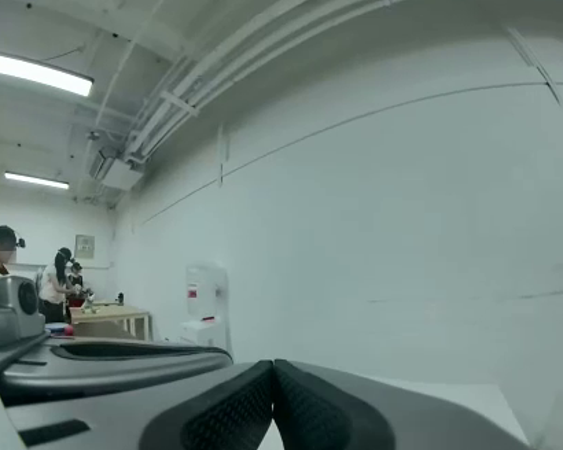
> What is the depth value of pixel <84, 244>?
3.75 metres
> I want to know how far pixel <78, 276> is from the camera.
3.28 metres
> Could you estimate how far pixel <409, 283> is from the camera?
0.90 metres
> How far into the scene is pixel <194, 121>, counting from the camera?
2.54 metres
